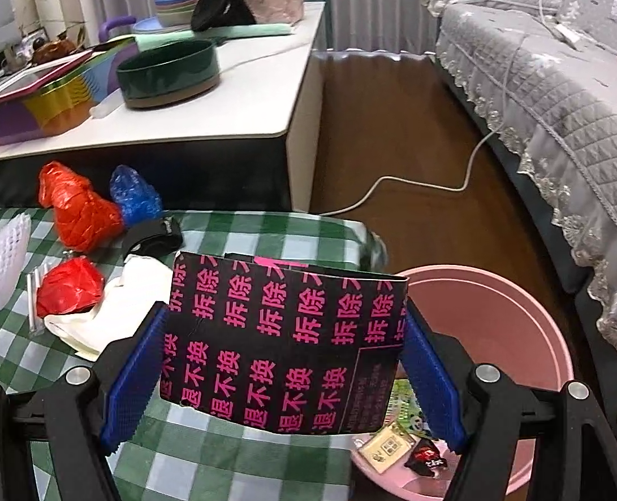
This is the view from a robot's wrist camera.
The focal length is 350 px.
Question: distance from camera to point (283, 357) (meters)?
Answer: approx. 0.102 meters

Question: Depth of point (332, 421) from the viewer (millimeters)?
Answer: approx. 107 millimeters

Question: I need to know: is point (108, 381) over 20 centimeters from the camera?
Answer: no

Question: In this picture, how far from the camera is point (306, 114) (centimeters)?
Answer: approx. 49.0 centimeters

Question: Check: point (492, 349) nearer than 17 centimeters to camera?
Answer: no

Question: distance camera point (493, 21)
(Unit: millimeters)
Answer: approx. 840 millimeters

